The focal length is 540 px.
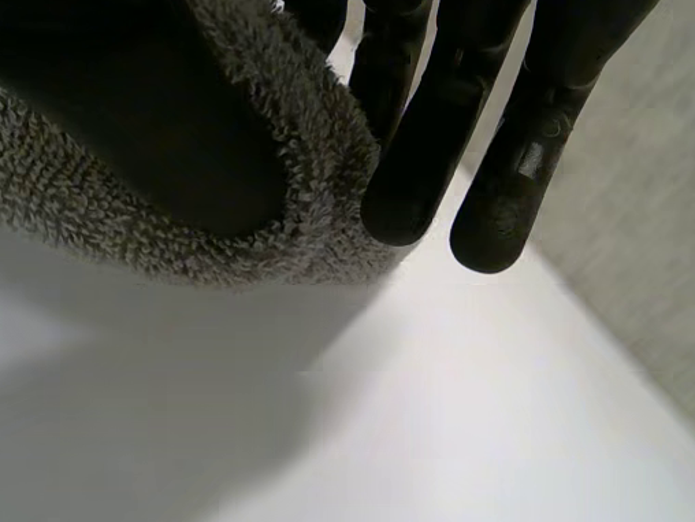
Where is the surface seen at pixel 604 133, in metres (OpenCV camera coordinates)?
(0.258, -0.129, 0.555)

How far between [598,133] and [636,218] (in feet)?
0.307

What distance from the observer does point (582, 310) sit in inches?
22.07

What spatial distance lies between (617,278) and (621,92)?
0.612ft

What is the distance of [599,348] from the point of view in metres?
0.531

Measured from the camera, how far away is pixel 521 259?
55.4 centimetres

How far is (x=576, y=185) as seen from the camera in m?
0.575

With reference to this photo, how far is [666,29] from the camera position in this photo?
20.34 inches

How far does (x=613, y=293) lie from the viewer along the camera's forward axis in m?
0.573

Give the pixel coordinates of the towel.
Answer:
[48, 208]

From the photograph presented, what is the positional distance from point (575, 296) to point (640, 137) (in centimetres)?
17.2

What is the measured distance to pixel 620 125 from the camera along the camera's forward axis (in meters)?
0.547

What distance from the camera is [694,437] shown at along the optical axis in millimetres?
542

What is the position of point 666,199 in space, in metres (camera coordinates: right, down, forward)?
(0.310, -0.060, 0.538)
